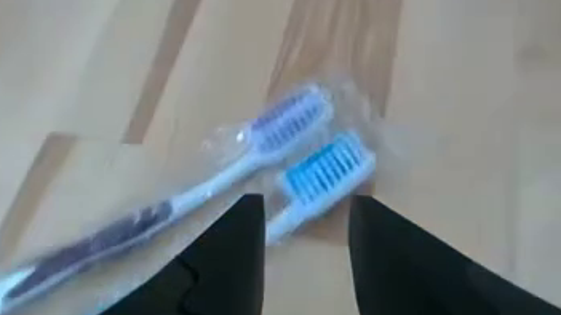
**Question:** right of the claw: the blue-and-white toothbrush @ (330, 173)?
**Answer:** yes

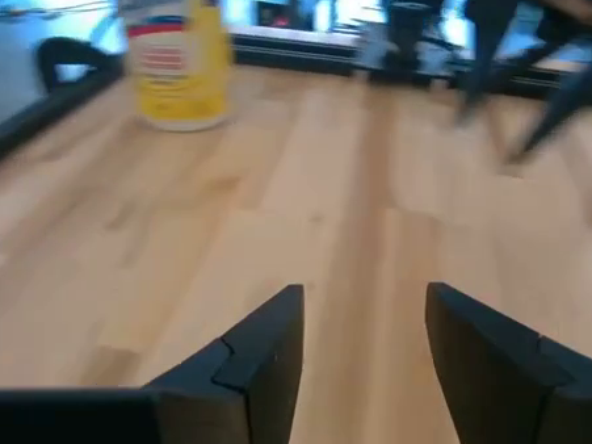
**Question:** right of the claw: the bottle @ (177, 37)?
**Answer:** no

